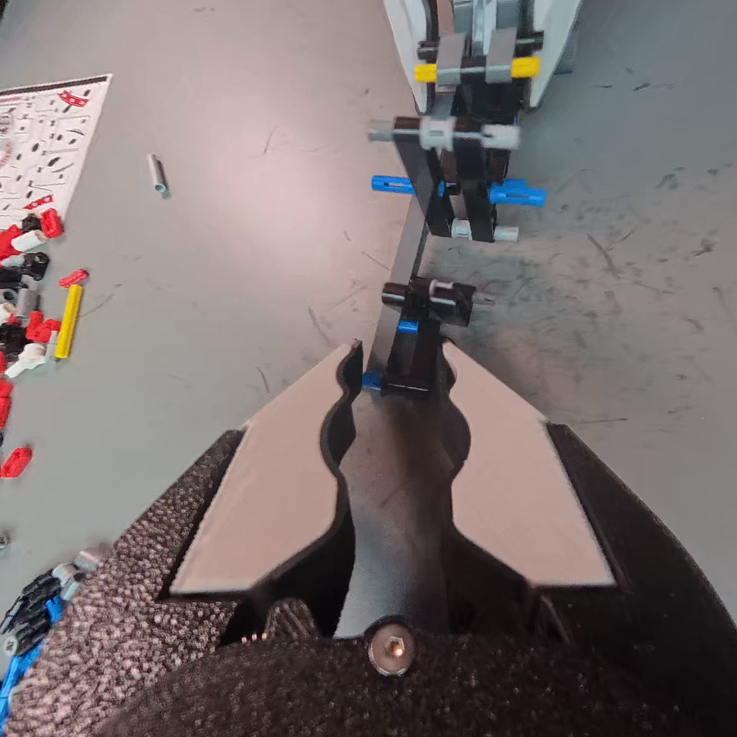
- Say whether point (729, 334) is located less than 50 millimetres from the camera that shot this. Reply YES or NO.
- NO
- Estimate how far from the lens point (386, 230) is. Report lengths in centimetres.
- around 17.7 centimetres
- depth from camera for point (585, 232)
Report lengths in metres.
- around 0.145 metres
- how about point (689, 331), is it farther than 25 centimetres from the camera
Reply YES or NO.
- NO
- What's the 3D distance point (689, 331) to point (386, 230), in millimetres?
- around 120 millimetres
